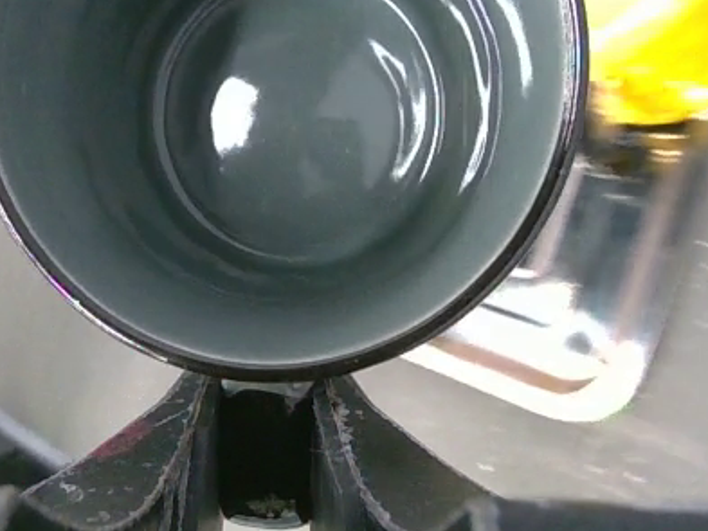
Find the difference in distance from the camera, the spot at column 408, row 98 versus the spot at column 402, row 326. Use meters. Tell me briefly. Depth difference is 0.032 m.
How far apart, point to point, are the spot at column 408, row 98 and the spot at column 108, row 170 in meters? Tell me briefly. I'd say 0.059 m.
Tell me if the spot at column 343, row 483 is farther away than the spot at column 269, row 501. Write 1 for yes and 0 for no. 0
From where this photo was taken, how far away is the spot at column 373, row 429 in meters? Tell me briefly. It's roughly 0.097 m from the lens.
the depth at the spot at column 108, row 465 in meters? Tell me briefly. The depth is 0.082 m.
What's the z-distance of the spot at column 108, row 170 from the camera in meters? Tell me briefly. 0.128 m or so.
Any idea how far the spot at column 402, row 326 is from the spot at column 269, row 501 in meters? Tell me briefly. Estimated: 0.043 m.
